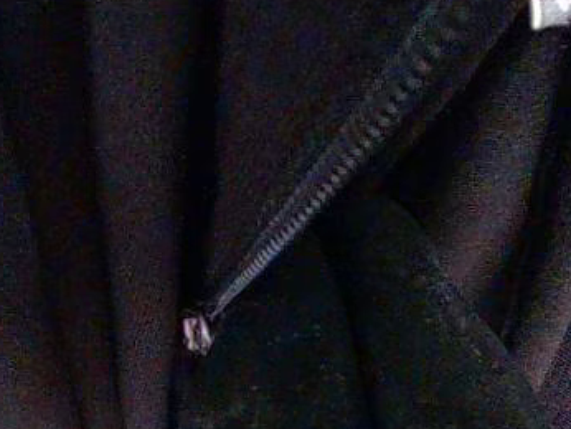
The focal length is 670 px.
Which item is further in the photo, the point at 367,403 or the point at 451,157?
the point at 451,157

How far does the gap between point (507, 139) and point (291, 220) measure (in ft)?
0.105

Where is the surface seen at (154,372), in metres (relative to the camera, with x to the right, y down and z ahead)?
(-0.018, 0.022, 0.090)

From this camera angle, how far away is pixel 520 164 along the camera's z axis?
0.084 m

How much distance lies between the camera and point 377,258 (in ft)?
0.220

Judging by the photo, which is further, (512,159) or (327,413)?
(512,159)

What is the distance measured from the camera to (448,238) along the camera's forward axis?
88 millimetres

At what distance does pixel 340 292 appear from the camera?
0.216 ft

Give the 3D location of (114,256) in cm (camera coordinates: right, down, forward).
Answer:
(-2.1, 0.5, 8.2)

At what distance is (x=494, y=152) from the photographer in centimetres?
8.2

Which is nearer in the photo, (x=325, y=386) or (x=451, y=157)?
(x=325, y=386)

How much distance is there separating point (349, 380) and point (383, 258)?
0.57 inches

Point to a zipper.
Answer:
(344,149)

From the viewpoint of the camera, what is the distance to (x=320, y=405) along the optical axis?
2.18 inches

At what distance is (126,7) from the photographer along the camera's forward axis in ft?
0.224

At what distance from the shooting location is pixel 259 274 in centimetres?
6.8
